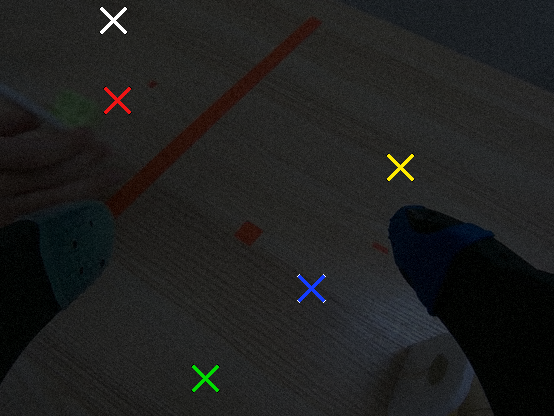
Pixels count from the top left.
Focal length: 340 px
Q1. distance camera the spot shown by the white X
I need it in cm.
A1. I'd estimate 43.5 cm.

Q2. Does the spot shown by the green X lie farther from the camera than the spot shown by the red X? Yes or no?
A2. no

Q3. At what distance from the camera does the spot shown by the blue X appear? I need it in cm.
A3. I'd say 28.5 cm.

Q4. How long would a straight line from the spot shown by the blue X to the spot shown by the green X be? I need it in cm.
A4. Just about 10.6 cm.

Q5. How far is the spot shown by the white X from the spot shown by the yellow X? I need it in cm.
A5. roughly 40.7 cm

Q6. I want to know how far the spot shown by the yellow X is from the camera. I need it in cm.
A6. Estimated at 35.7 cm.

